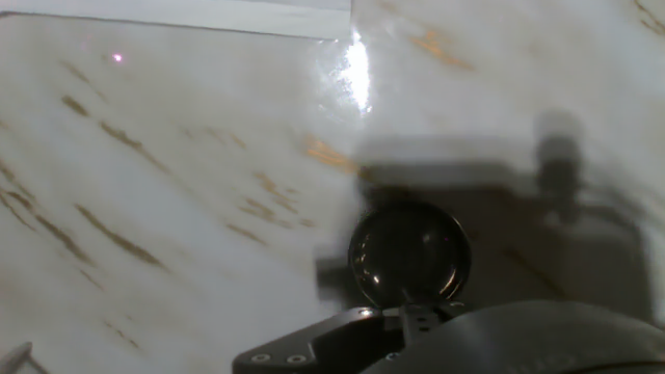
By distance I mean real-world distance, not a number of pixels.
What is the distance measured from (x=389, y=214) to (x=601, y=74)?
15.8 centimetres

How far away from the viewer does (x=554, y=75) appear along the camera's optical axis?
296 millimetres

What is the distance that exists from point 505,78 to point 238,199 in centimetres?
18.9

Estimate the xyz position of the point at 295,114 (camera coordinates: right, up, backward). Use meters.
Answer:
(-0.028, 0.048, -0.304)

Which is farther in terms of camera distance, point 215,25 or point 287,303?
point 287,303

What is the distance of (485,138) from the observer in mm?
302

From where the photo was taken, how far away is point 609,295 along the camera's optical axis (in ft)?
1.027

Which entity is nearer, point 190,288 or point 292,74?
point 292,74

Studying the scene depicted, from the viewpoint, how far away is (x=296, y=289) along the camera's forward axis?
0.321 meters

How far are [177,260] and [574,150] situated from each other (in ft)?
0.890

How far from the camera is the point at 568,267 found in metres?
0.311

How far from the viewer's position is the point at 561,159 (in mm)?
302

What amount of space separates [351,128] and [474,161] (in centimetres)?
8.2

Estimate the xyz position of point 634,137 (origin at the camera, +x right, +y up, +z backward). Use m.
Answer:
(0.187, 0.032, -0.299)

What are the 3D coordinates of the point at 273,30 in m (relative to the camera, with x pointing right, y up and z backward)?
(-0.041, 0.100, -0.297)

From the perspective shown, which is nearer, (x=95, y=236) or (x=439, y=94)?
(x=439, y=94)

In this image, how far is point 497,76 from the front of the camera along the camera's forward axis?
0.297 meters

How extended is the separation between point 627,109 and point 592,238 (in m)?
0.084

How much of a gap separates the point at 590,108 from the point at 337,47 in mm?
164

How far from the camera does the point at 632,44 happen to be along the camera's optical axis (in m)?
0.292

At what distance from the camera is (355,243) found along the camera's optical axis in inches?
12.37
